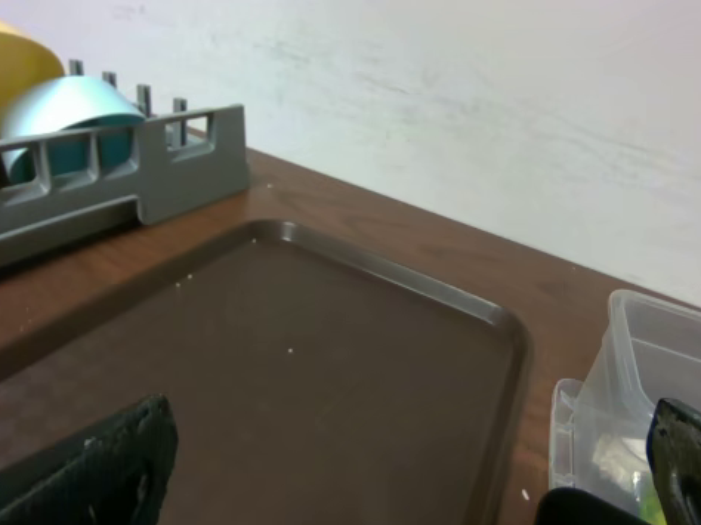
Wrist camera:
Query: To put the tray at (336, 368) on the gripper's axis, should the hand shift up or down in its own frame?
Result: Move down.
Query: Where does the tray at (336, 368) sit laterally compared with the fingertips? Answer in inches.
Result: Approximately 2.0 inches left.
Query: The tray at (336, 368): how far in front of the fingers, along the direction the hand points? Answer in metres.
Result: About 0.212 metres, forward only.
